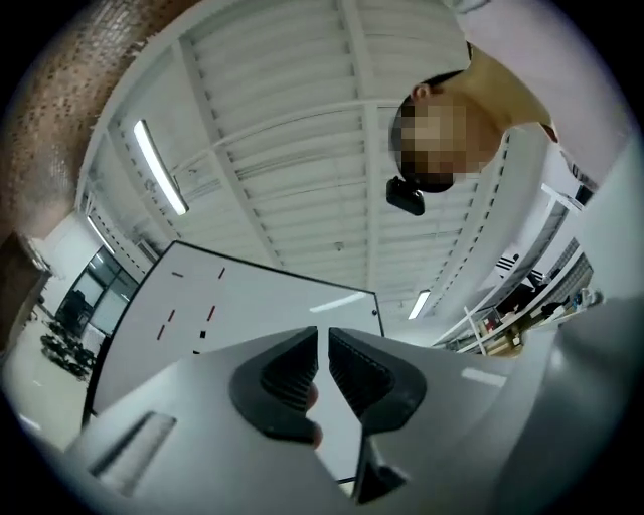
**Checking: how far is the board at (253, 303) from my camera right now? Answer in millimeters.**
615

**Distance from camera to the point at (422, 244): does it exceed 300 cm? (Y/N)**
N.

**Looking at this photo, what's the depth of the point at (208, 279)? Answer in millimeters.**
599

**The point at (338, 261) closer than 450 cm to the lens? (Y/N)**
Y.

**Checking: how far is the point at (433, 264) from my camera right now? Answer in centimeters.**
253.6

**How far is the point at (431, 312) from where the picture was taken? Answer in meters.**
3.969

